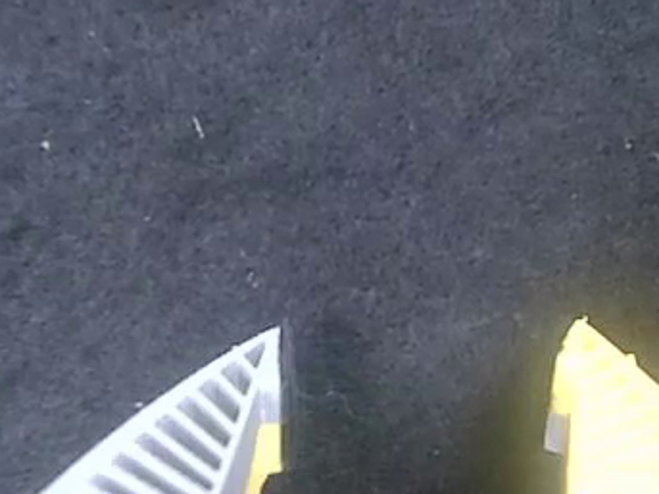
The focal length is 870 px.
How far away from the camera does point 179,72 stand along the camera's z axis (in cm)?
12.9

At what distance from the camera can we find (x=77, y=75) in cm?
12.8

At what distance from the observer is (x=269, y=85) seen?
0.13m

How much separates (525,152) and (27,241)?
7.6 cm

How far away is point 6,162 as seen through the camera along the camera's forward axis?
12.9 centimetres

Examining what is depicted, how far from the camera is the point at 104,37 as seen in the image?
0.13 metres

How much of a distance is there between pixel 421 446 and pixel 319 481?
0.02 meters

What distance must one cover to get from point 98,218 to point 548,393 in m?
0.07

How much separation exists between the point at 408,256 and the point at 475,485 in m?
0.04

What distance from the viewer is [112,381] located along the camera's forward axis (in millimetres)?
134

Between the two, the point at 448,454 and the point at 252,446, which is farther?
the point at 448,454

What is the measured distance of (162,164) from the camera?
131 mm

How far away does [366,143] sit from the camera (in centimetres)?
13.3

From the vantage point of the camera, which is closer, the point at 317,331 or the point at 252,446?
the point at 252,446

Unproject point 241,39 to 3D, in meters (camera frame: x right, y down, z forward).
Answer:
(-0.013, -0.031, 0.130)

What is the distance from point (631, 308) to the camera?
141 mm

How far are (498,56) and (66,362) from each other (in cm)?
8.0

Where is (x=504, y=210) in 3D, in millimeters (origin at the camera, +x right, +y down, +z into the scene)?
(28, -6, 136)

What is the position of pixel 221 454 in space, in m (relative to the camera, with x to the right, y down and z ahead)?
(-0.012, 0.023, 0.100)
